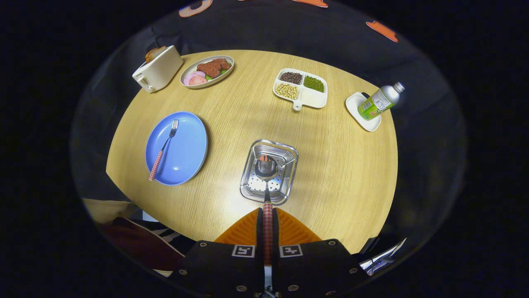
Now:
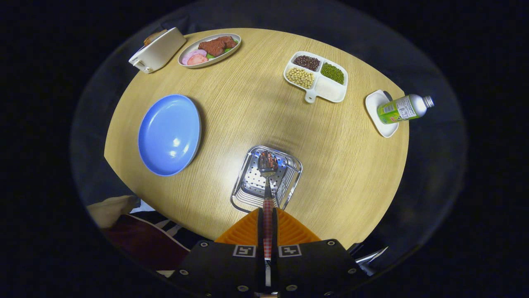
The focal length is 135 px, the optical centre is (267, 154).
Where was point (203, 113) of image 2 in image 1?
[207, 127]
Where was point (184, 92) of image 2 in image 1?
[188, 109]
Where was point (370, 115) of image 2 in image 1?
[352, 114]
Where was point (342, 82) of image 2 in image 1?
[322, 90]
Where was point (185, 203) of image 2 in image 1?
[192, 211]
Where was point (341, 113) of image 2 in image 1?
[326, 116]
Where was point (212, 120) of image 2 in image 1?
[216, 132]
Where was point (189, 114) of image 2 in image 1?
[196, 128]
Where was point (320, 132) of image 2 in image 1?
[310, 135]
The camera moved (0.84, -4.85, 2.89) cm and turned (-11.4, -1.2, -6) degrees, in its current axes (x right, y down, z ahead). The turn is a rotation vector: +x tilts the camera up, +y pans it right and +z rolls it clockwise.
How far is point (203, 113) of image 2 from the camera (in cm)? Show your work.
Match in image 1: (207, 127)
Lens distortion: too large to triangulate
Depth by eye ≈ 25.4 cm
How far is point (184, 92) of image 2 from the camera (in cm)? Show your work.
Match in image 1: (188, 109)
Lens distortion: too large to triangulate
Depth by eye ≈ 25.4 cm
